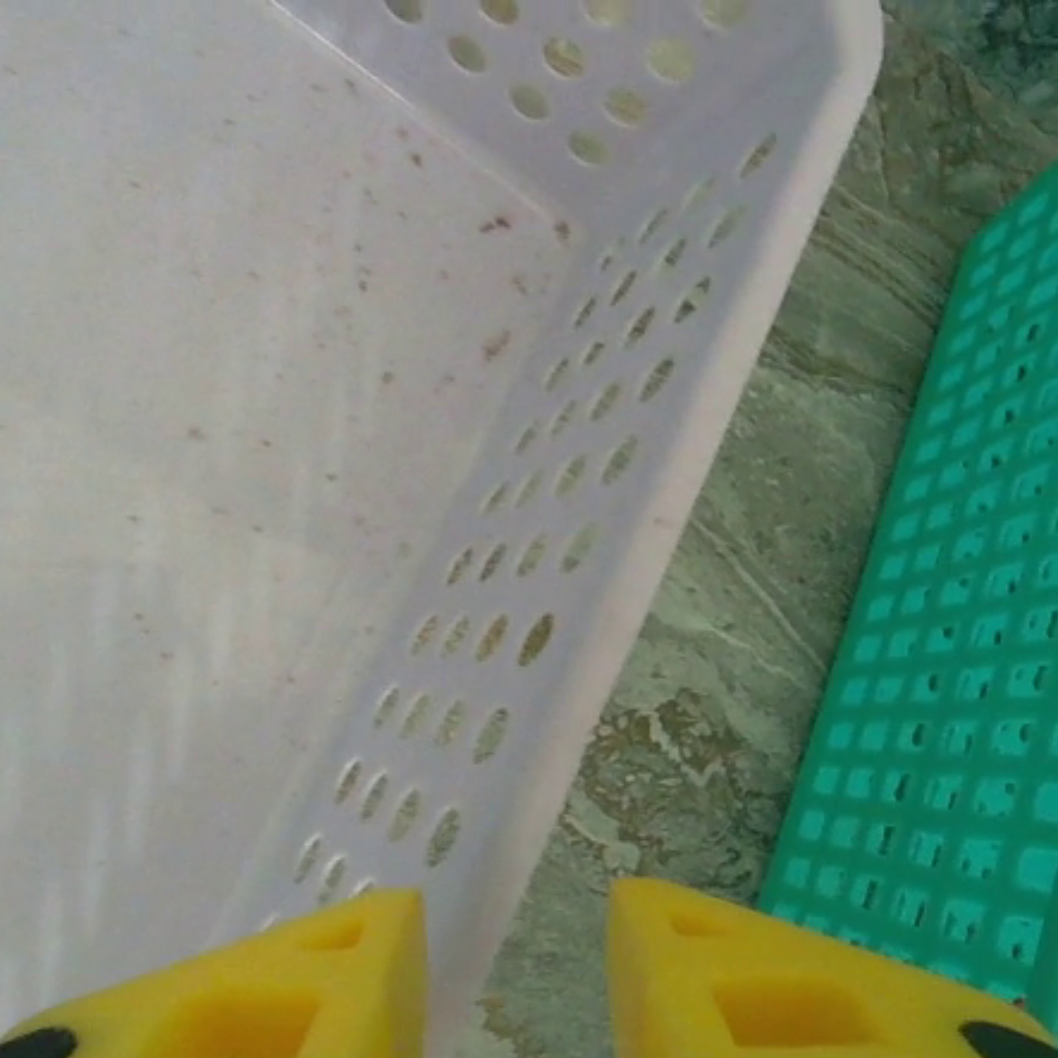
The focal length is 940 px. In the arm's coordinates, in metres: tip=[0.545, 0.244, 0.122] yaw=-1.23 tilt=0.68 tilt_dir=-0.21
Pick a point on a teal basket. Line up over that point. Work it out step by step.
Teal basket: pixel (989, 834)
Where the gripper would land: (457, 892)
Gap right in the image ≈ 0.089 m
Gap up in the image ≈ -0.001 m
Image right, in the arm's axes = (cos(yaw), sin(yaw)) = (cos(-1.23), sin(-1.23)) = (0.334, -0.942)
Image up, in the arm's axes = (-sin(yaw), cos(yaw)) = (0.942, 0.334)
Move = gap right × image right + gap up × image up = 0.089 × (0.334, -0.942) + (-0.001) × (0.942, 0.334) = (0.029, -0.084) m
Goal = tip + move = (0.545, 0.244) + (0.029, -0.084) = (0.574, 0.160) m
Distance to move = √(0.029² + (-0.084)²) = 0.089 m
Lined up already (within 0.02 m)? 0.089 ≥ 0.02, so no
